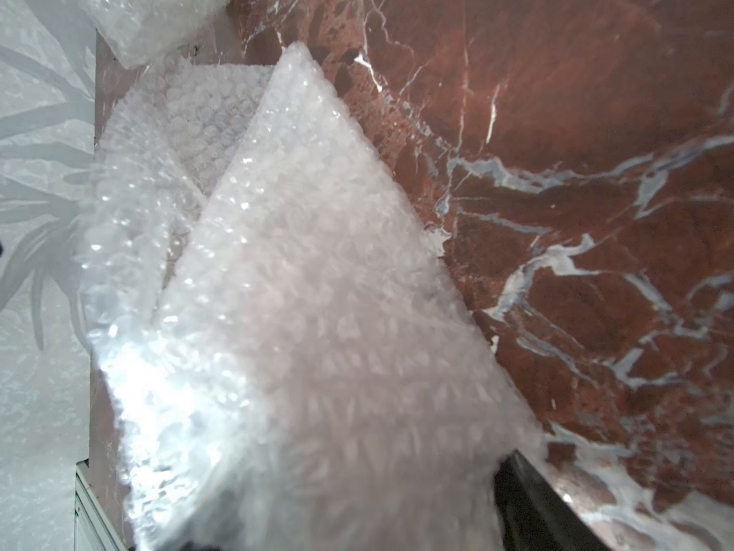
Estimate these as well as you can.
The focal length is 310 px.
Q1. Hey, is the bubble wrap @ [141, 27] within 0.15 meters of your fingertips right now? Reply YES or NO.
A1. NO

